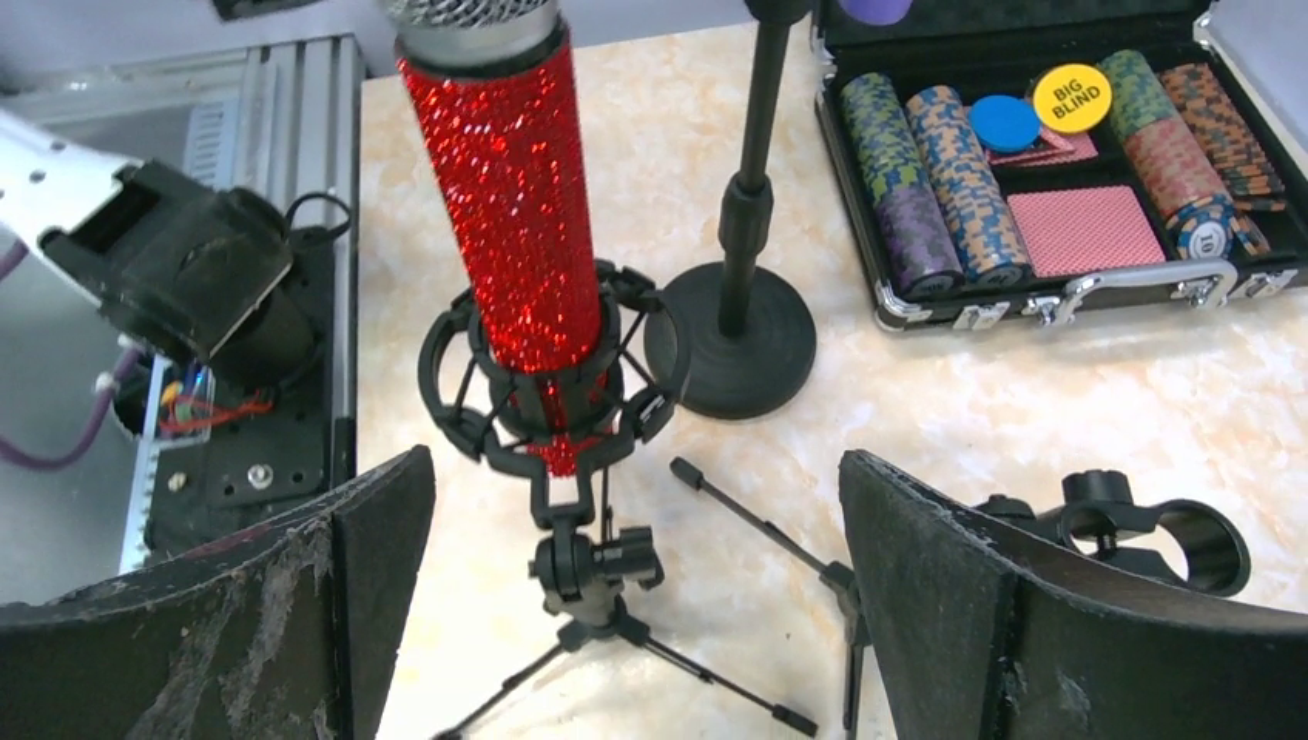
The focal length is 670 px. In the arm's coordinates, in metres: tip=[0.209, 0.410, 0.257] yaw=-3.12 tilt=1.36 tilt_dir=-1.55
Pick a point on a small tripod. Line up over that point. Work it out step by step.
Small tripod: at (594, 578)
Going straight down, the gripper lands at: (640, 530)
Gap right in the picture ≈ -0.012 m
Gap up in the picture ≈ -0.014 m
Picture right, in the arm's axes = (cos(yaw), sin(yaw)) = (cos(-3.12), sin(-3.12)) = (-1.000, -0.022)
Picture up, in the arm's axes = (-sin(yaw), cos(yaw)) = (0.022, -1.000)
Move = gap right × picture right + gap up × picture up = -0.012 × (-1.000, -0.022) + (-0.014) × (0.022, -1.000) = (0.012, 0.014) m
Target = tip + move = (0.209, 0.410) + (0.012, 0.014) = (0.221, 0.424) m
Length of the move = √(0.012² + 0.014²) = 0.018 m
Lined up before the move (within 0.02 m)? 0.018 < 0.02, so yes
